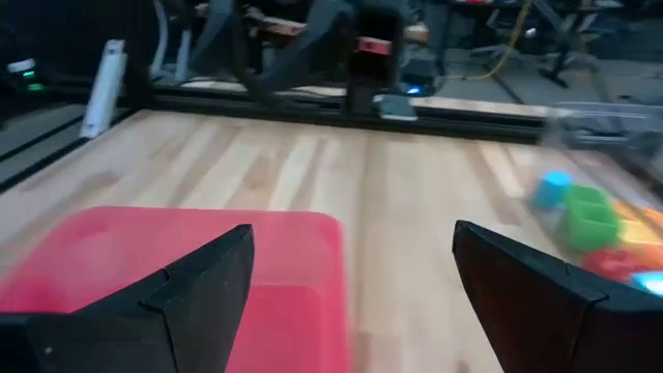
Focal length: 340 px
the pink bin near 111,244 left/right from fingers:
Left 20 cm.
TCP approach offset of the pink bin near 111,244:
16 cm.
